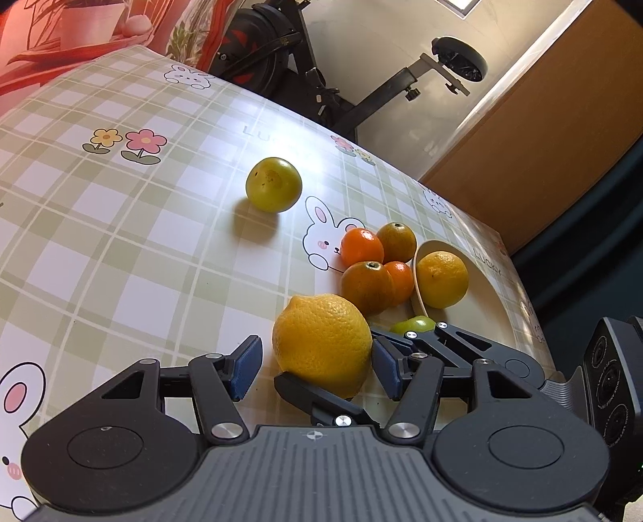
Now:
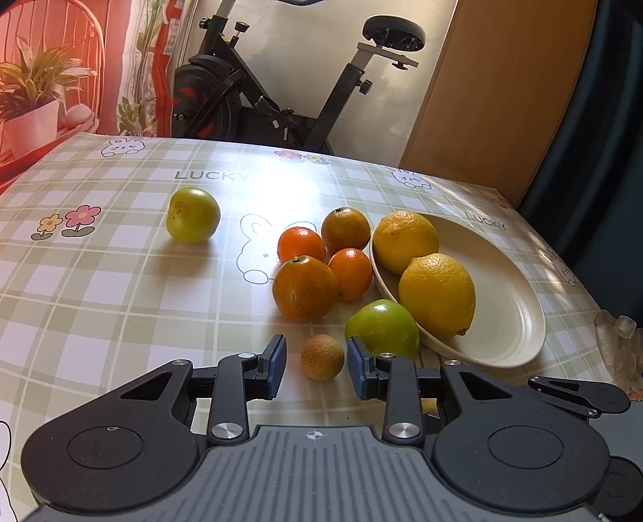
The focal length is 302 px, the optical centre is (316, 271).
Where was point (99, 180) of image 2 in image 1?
[164, 107]
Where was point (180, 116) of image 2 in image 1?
[223, 55]
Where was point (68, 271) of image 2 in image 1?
[129, 200]
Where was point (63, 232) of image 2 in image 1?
[123, 153]
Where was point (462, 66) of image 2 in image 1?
[514, 118]
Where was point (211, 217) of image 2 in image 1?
[295, 195]
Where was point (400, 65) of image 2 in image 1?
[452, 88]
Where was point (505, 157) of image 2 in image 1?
[518, 209]
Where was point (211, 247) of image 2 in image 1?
[280, 220]
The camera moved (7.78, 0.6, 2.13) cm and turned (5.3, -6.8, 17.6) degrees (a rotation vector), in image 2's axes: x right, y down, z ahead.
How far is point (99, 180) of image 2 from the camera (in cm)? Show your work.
Same point in image 1: (164, 107)
Lens distortion: too large to triangulate
Depth ≈ 27.4 cm
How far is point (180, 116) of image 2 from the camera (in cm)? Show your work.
Same point in image 1: (223, 55)
Lens distortion: too large to triangulate
Depth ≈ 102.8 cm
